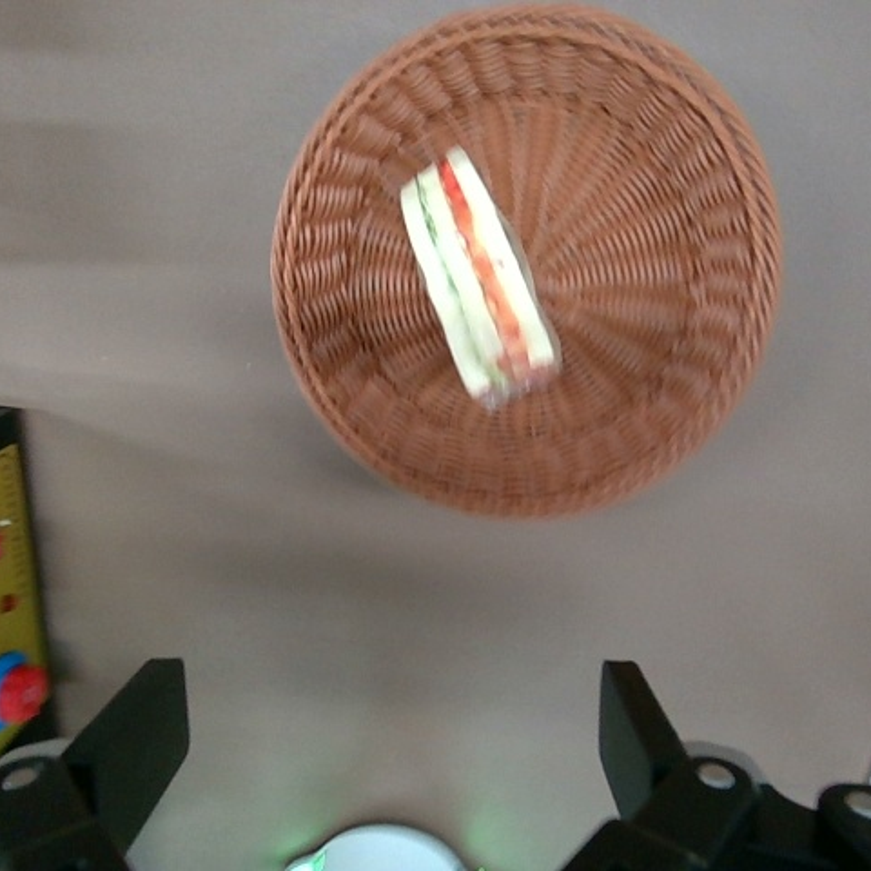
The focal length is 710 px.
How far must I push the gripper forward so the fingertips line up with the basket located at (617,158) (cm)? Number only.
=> 29.5
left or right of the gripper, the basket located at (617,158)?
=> right
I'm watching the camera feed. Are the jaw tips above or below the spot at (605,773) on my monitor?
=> above
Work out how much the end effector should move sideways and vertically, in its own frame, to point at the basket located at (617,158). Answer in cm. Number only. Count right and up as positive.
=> 11.5, 18.0
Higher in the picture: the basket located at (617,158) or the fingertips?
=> the basket located at (617,158)
